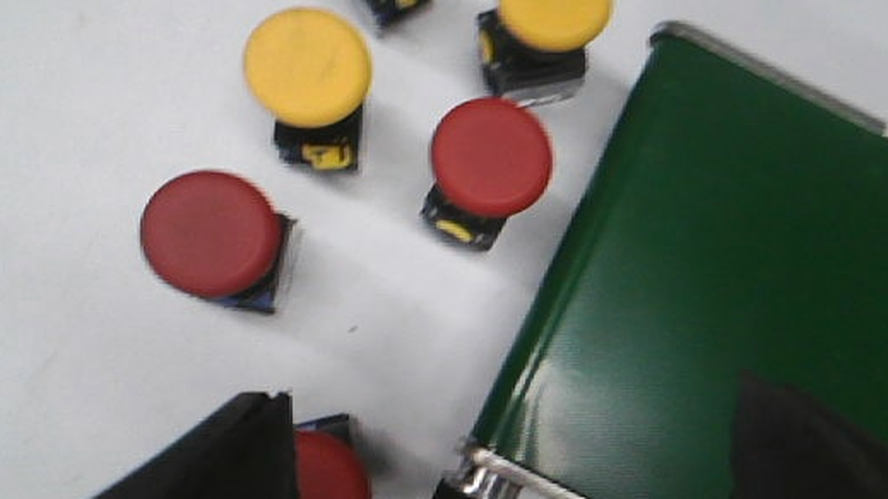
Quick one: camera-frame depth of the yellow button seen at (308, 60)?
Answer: ~25.6 cm
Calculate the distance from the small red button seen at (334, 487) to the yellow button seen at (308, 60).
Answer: ~12.7 cm
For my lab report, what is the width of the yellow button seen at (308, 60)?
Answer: ~3.7 cm
